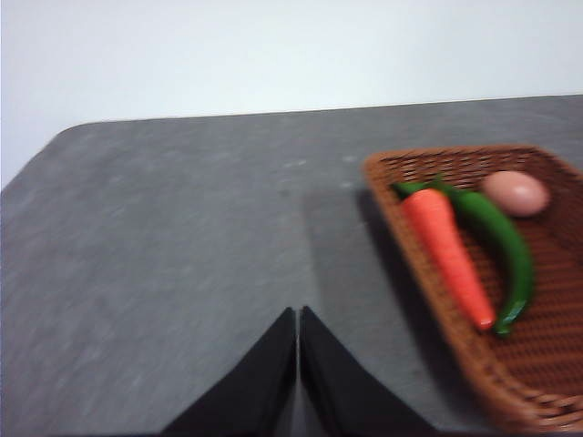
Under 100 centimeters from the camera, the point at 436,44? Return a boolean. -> True
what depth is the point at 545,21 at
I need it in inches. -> ~27.6 inches.
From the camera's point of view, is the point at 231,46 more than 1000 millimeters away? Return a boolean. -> False
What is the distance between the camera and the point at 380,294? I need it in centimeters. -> ~35.2 centimeters.
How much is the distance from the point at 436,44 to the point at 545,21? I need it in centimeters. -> ~18.8 centimeters.
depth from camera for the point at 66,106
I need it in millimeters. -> ~697 millimeters.
